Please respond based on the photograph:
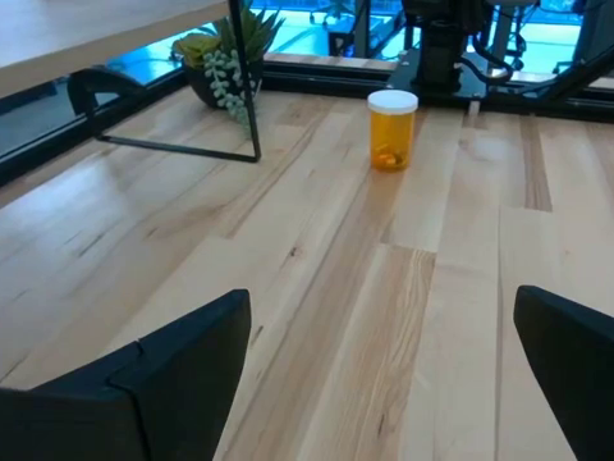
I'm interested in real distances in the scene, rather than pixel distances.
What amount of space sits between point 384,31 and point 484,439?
249.7cm

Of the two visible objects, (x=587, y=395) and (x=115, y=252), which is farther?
(x=115, y=252)

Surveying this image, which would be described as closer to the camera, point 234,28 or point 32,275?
point 32,275

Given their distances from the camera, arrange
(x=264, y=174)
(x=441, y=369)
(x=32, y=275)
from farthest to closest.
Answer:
(x=264, y=174) → (x=32, y=275) → (x=441, y=369)

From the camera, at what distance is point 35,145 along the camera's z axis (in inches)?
17.54

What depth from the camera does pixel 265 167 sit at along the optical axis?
1.377 feet

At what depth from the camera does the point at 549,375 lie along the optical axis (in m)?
0.09

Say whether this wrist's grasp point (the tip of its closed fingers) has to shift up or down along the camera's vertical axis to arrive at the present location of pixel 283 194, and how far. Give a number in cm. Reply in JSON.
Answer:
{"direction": "up", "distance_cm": 5.3}

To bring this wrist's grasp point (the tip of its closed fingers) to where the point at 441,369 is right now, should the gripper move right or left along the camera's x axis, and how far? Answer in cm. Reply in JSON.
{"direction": "right", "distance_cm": 5.4}

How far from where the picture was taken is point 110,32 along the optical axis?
253mm

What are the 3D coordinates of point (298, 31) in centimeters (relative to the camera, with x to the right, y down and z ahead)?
(-6.1, -158.6, 332.1)

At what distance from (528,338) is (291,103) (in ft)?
1.67

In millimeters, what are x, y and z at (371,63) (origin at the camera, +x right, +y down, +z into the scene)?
(102, -261, 641)

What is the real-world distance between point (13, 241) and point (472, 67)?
1.731ft

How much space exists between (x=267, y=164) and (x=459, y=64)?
293mm

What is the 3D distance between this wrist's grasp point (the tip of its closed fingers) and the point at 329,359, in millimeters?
136

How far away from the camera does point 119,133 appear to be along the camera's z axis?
49.8 cm

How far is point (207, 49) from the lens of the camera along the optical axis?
0.50 m

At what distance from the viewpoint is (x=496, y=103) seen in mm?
498

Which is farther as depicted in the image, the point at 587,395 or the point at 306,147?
the point at 306,147

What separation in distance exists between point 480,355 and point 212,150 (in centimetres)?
33.9

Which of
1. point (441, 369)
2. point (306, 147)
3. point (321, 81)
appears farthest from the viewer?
point (321, 81)

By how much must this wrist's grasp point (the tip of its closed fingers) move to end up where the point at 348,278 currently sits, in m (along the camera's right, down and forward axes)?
(0.009, 0.013, 0.177)

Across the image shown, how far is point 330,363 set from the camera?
232 mm

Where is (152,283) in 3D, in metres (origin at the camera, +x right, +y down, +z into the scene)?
(-0.105, 0.036, 0.293)

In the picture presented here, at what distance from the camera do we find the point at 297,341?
0.807 feet

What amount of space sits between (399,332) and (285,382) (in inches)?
2.88
